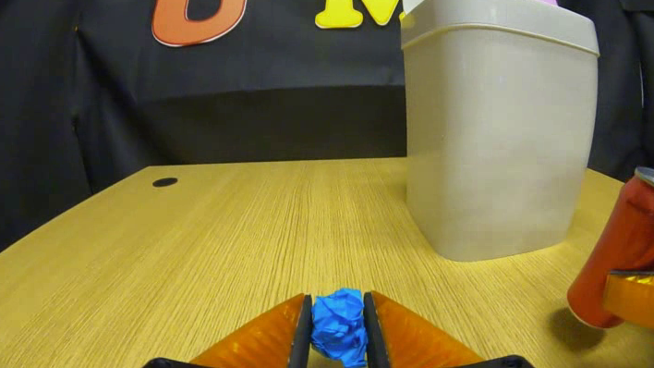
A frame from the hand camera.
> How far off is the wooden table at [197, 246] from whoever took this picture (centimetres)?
Approx. 32.9 centimetres.
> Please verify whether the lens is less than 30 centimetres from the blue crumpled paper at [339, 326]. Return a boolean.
True
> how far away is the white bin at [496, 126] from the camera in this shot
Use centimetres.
Approx. 20.8 centimetres.
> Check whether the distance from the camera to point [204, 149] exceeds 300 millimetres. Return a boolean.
True
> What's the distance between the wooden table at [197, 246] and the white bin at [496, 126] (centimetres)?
Approx. 34.9 centimetres.
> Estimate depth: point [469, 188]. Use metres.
Approx. 0.240 metres.
